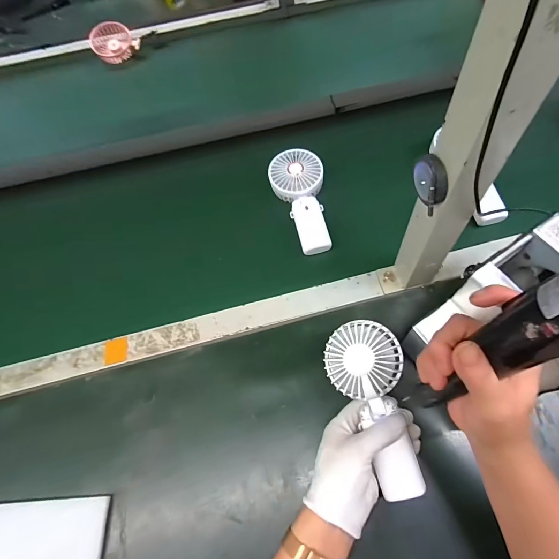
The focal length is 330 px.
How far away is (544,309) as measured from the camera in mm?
167

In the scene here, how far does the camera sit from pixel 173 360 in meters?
0.450

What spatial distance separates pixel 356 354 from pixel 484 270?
0.155 m

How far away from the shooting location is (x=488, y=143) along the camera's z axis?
220 millimetres

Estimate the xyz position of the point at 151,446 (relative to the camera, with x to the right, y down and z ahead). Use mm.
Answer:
(-151, 202, 419)

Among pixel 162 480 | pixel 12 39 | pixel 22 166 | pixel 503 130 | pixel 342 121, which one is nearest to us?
pixel 503 130

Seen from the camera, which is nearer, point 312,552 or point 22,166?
point 312,552

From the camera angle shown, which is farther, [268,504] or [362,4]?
[362,4]

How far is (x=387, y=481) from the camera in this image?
328mm

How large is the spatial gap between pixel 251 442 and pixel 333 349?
15.2 cm

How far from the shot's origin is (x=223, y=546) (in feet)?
1.168

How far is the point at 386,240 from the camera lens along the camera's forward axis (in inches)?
18.51

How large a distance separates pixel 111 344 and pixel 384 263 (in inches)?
15.58

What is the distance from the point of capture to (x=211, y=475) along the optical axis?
392mm

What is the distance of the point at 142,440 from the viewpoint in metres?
0.424

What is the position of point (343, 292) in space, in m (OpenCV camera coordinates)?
(0.094, 0.019, 0.465)

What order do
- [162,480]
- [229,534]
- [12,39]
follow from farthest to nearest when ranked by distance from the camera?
[12,39]
[162,480]
[229,534]

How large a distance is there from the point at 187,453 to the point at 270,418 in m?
0.103

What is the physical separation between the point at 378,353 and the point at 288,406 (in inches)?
5.58

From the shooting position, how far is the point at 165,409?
434 mm

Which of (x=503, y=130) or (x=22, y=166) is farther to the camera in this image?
(x=22, y=166)

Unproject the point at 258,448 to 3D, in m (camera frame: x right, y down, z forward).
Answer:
(-0.022, 0.201, 0.399)

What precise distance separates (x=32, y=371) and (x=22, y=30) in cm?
86.9
